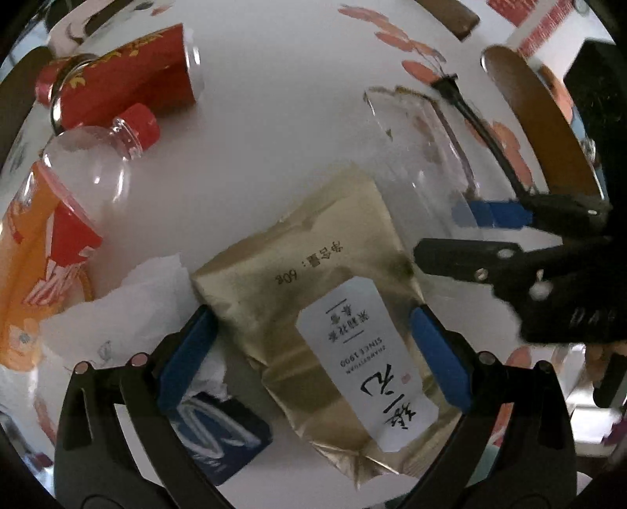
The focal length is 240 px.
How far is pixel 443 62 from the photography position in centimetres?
23.9

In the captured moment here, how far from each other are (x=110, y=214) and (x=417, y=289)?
0.612 feet

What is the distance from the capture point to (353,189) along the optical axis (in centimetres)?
11.7

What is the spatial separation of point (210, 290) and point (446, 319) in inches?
5.49

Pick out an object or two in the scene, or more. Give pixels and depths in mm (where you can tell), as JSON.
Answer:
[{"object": "dark blue packet", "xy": [220, 431], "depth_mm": 78}, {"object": "red can", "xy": [125, 82]}, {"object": "crumpled white tissue", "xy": [129, 309], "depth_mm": 100}, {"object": "gold foil pouch", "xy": [314, 298], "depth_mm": 103}, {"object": "white table", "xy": [274, 98], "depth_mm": 153}, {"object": "clear bag", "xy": [423, 157]}]

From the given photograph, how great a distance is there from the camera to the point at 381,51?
0.21 metres

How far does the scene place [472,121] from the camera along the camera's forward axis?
18.7cm

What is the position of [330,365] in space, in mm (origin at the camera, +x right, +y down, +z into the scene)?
(7, 56, 101)

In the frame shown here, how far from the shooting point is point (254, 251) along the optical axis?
4.07 inches

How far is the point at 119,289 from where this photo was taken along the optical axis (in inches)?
4.00

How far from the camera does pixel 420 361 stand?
0.369 feet

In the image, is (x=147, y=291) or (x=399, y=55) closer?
(x=147, y=291)

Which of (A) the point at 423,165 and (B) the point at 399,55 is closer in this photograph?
(A) the point at 423,165

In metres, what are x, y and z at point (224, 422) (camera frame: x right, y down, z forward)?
(-0.040, 0.079, 0.081)

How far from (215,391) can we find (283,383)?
3.3cm

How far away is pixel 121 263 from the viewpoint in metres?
0.10

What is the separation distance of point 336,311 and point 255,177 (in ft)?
0.28

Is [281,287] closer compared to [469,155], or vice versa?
[281,287]
